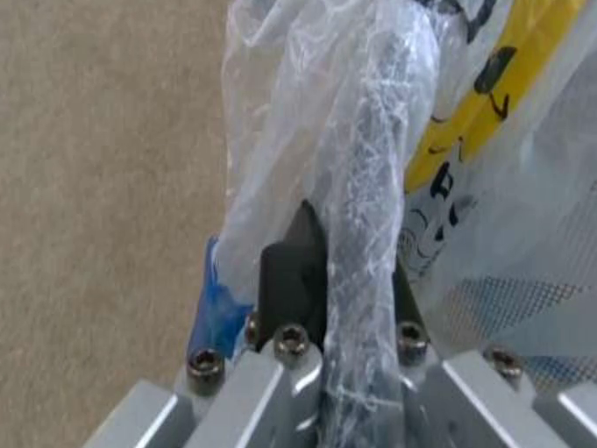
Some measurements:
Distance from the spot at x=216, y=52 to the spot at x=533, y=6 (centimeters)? 40.0 cm
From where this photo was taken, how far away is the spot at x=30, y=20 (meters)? 0.453 m
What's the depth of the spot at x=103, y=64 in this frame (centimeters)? 45.1 cm
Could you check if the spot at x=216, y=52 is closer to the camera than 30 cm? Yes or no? no
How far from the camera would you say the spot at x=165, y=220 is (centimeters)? 40.7 cm
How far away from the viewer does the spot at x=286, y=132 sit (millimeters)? 125 mm
